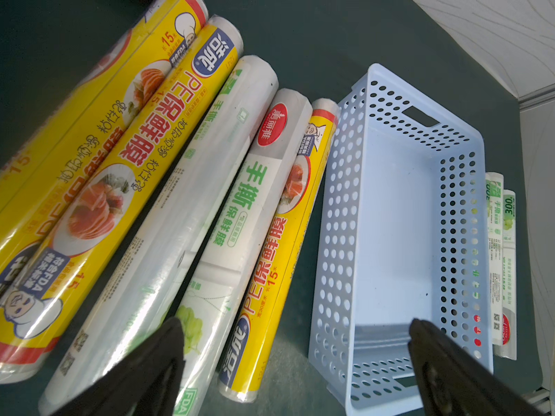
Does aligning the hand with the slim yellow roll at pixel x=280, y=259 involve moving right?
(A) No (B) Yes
A
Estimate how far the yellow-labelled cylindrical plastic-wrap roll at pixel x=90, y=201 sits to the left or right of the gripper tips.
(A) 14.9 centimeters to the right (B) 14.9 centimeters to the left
B
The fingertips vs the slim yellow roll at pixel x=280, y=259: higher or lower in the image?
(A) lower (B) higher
A
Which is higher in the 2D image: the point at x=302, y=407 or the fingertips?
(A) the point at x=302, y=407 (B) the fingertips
B
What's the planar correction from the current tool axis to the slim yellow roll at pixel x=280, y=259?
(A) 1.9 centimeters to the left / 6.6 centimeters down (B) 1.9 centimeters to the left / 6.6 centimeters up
A
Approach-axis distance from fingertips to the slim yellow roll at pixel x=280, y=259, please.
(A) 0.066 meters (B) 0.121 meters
B
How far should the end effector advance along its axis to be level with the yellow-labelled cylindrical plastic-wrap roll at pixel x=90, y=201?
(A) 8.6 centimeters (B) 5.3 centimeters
A
